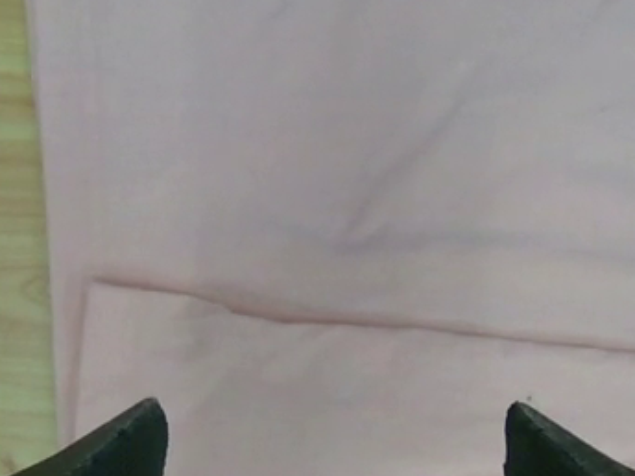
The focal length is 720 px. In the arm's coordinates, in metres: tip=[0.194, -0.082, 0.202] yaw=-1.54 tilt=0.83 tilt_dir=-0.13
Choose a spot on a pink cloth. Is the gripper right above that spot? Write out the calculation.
Pink cloth: at (414, 154)
Going straight down, the gripper lands at: (267, 349)
Offset right in the picture ≈ 0.070 m
Offset up in the picture ≈ 0.094 m
Picture right, in the arm's axes = (cos(yaw), sin(yaw)) = (cos(-1.54), sin(-1.54)) = (0.031, -1.000)
Picture up, in the arm's axes = (-sin(yaw), cos(yaw)) = (1.000, 0.031)
Move = offset right · picture right + offset up · picture up = 0.070 · (0.031, -1.000) + 0.094 · (1.000, 0.031) = (0.096, -0.067) m
Goal = tip + move = (0.194, -0.082) + (0.096, -0.067) = (0.290, -0.149) m
Length of the move = √(0.096² + (-0.067)²) = 0.117 m
Lined up (within 0.02 m)? 0.117 ≥ 0.02, so no
